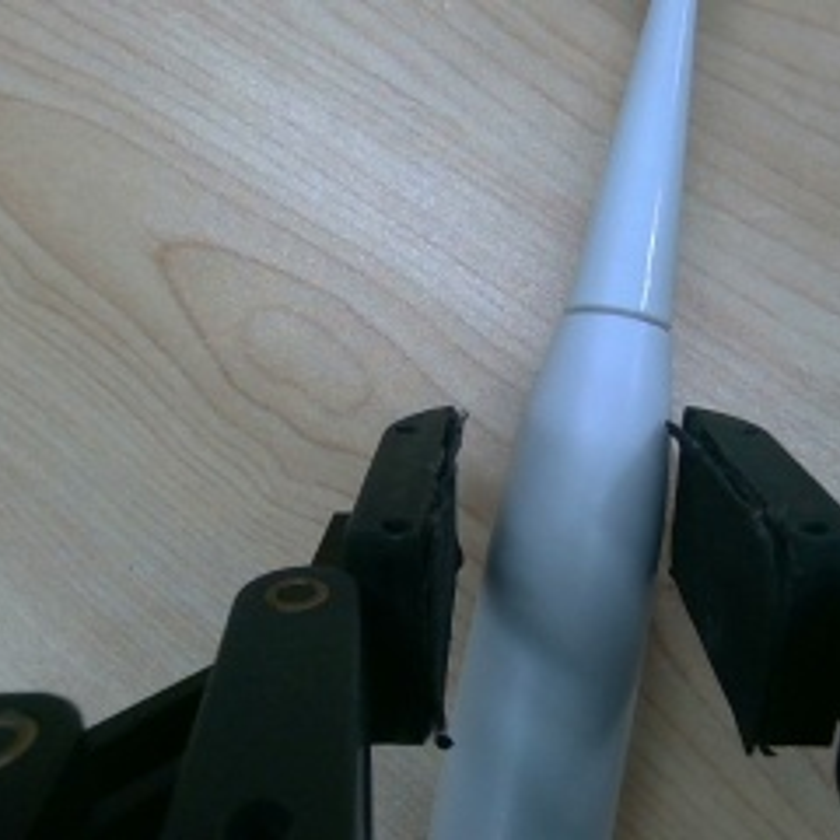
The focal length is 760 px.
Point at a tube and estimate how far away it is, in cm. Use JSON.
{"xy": [544, 722], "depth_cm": 8.5}
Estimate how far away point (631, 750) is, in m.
0.118
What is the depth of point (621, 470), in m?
0.090
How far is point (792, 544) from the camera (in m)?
0.070
